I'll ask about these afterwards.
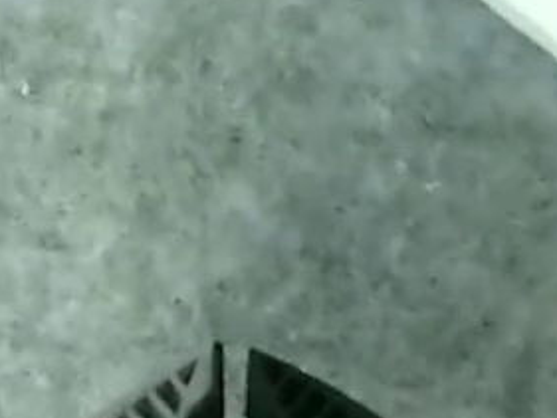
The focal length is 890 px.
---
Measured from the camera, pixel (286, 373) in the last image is 12.1 centimetres away.
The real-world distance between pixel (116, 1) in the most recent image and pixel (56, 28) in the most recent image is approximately 1.1 centimetres.
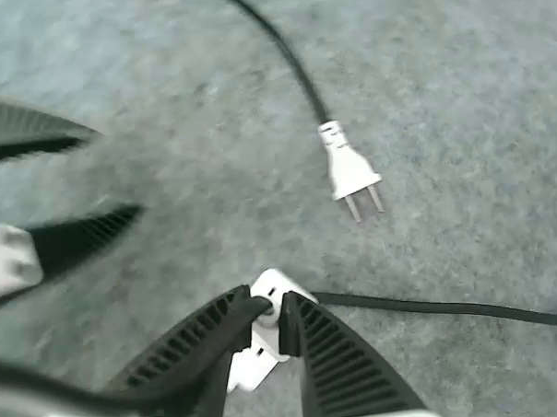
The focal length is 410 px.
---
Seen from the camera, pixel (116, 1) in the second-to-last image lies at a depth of 13.7 centimetres.
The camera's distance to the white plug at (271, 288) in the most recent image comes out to 18.9 centimetres.
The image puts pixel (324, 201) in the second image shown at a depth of 21.5 centimetres.
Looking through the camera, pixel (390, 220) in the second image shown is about 21.6 centimetres away.
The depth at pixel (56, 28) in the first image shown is 14.1 centimetres.
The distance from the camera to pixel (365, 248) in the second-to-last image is 12.8 centimetres.
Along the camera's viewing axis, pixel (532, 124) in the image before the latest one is 12.0 centimetres out.
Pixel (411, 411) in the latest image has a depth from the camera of 7.5 centimetres.
